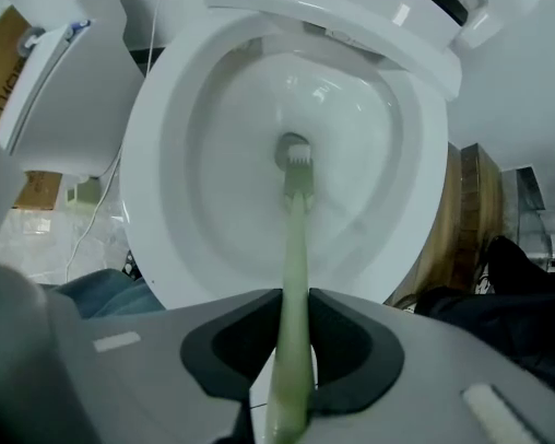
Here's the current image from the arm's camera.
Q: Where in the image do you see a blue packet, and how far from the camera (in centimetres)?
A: I can't spot any blue packet.
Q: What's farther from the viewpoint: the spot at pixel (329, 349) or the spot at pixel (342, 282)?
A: That's the spot at pixel (342, 282).
